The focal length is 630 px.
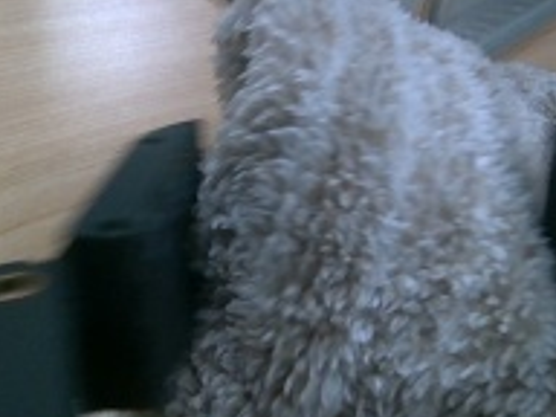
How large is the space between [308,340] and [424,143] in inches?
1.32

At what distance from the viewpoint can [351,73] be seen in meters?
0.094

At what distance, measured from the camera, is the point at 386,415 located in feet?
0.253

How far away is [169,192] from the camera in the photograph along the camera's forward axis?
0.264 ft

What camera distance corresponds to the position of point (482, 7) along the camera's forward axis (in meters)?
0.265

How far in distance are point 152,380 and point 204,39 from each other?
169 millimetres

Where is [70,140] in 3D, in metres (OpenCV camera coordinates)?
(-0.060, -0.020, 0.187)

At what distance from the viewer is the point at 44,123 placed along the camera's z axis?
19.0 cm

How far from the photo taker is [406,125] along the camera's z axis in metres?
0.091

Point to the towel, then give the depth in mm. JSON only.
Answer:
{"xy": [366, 102], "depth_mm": 91}

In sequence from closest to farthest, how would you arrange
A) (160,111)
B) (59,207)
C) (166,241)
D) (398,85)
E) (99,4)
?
1. (166,241)
2. (398,85)
3. (59,207)
4. (160,111)
5. (99,4)

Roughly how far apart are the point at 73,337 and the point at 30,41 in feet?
0.567

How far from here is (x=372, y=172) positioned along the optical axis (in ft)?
0.280

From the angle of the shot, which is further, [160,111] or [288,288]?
[160,111]

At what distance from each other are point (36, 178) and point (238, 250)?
11.1 centimetres

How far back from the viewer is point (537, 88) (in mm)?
118

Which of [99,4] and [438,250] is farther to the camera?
[99,4]

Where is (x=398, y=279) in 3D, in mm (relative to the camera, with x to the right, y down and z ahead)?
(15, 9, 80)
